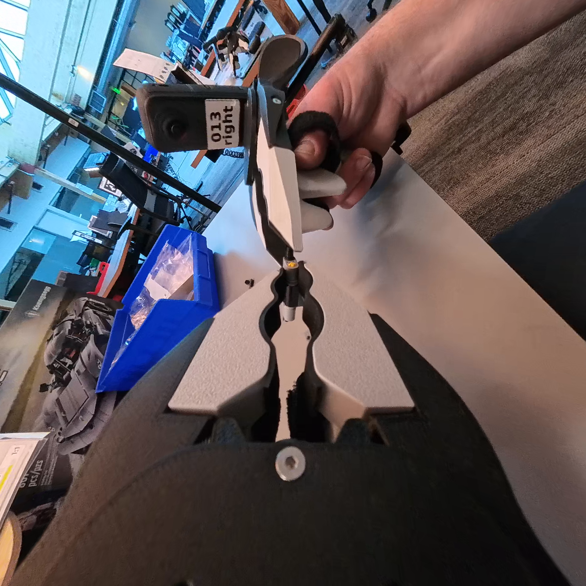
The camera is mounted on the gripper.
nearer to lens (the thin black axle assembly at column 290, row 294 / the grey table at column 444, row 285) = The thin black axle assembly
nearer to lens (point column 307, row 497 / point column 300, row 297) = Point column 307, row 497
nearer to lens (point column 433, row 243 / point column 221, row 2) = Point column 433, row 243
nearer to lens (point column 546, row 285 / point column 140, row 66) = Point column 546, row 285
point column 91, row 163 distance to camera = 2.595 metres
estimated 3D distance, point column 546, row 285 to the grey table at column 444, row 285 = 0.141 metres
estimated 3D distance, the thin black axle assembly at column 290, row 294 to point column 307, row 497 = 0.103 metres
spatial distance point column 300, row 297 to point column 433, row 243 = 0.131 metres
